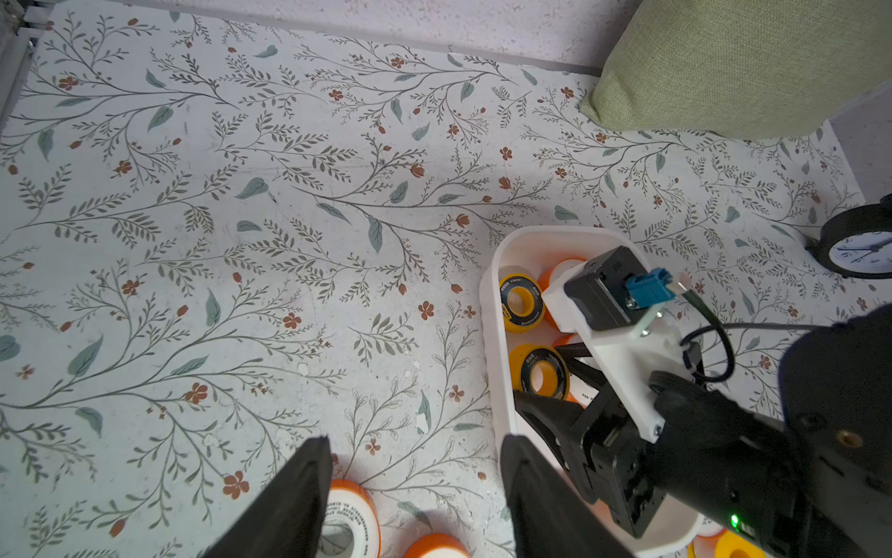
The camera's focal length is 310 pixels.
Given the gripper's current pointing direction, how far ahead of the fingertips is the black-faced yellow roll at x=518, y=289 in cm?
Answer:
21.3
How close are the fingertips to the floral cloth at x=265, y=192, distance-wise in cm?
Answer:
29.6
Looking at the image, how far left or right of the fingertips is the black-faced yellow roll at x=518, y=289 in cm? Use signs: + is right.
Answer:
+9.5
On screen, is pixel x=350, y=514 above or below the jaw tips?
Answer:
below
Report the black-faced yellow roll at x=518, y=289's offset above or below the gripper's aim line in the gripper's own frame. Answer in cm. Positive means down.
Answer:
+6.5
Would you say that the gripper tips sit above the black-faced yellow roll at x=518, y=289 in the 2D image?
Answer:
no
